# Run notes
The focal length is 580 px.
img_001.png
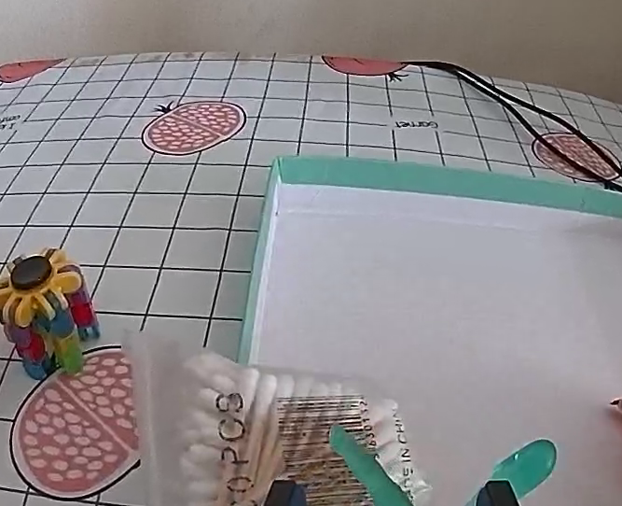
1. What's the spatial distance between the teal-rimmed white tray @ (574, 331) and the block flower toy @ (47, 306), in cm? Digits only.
22.3
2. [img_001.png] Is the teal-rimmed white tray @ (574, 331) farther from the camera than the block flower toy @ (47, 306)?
Yes
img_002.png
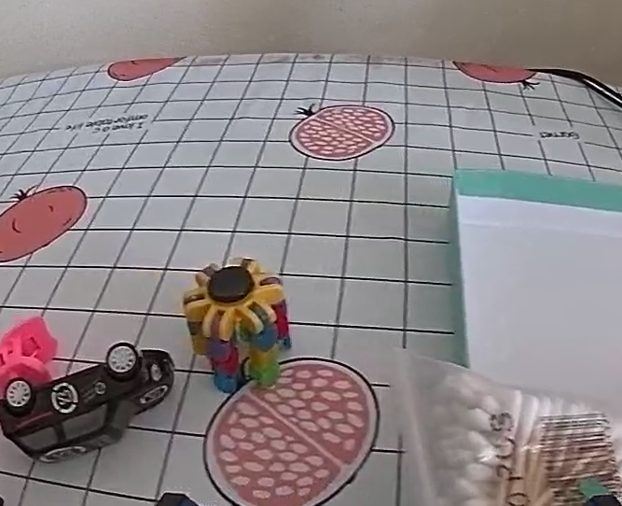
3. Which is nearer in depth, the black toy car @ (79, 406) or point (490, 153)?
black toy car @ (79, 406)
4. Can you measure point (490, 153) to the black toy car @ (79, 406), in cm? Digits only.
27.3
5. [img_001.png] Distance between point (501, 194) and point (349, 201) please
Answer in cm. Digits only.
7.9
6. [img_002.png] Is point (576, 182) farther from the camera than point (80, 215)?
No
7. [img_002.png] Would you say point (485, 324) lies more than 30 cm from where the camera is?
No
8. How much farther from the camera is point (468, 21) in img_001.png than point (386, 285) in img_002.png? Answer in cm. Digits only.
21.1
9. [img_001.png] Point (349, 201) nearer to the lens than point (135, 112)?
Yes
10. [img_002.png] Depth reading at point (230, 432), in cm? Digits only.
21.1
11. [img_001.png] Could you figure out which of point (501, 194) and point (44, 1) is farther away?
point (44, 1)
